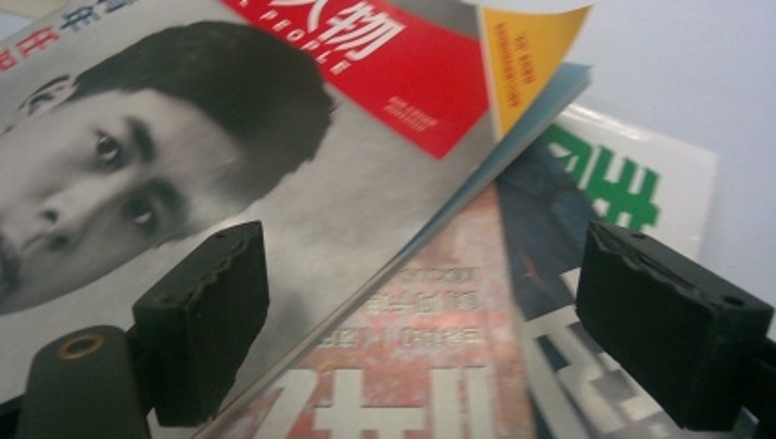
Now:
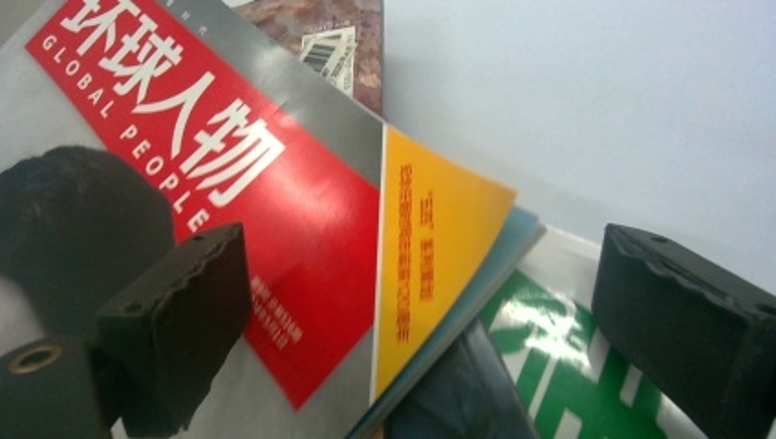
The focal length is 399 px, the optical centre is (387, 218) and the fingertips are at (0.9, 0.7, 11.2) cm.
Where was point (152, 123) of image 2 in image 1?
[289, 10]
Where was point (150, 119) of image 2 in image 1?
[287, 8]
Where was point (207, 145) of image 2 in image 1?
[340, 25]
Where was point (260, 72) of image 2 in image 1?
out of view
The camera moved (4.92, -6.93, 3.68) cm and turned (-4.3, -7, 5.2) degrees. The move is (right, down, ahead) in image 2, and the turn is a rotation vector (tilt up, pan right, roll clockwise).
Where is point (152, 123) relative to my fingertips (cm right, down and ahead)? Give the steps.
Match in image 1: (289, 10)
Lens distortion: small
With the camera's turn undone = (289, 10) rotated by (4.3, 7, -5.2) degrees = (316, -16)
Parallax in x = 316 - 152 = 164 px
Pixels from centre = 316 - 387 = -71 px
Depth = (focal length * move right - pixels from centre * move ahead) / parallax = (399 * 4.92 - (-71) * 3.68) / 164 = (1963.08 - (-261.28)) / 164 = 2224.36 / 164 = 13.6 cm
Right of the camera = (x - centre x) * depth / focal length = (152 - 387) * 13.6 / 399 = -8.0 cm
Down from the camera = (y - centre y) * depth / focal length = (123 - 218) * 13.6 / 399 = -3.2 cm
From the fingertips = (right, down, depth) - fingertips = (-8.0, -3.2, 13.6) - (0.9, 0.7, 11.2) = (-8.9, -3.9, 2.4) cm
Would closing now pinch that exact spot? no
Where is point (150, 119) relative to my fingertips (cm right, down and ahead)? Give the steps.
Match in image 1: (287, 8)
Lens distortion: small
With the camera's turn undone = (287, 8) rotated by (4.3, 7, -5.2) degrees = (314, -18)
Parallax in x = 314 - 150 = 164 px
Pixels from centre = 314 - 387 = -73 px
Depth = (focal length * move right - pixels from centre * move ahead) / parallax = (399 * 4.92 - (-73) * 3.68) / 164 = (1963.08 - (-268.64)) / 164 = 2231.72 / 164 = 13.6 cm
Right of the camera = (x - centre x) * depth / focal length = (150 - 387) * 13.6 / 399 = -8.1 cm
Down from the camera = (y - centre y) * depth / focal length = (119 - 218) * 13.6 / 399 = -3.4 cm
From the fingertips = (right, down, depth) - fingertips = (-8.1, -3.4, 13.6) - (0.9, 0.7, 11.2) = (-9.0, -4.1, 2.4) cm
Would closing now pinch that exact spot? no
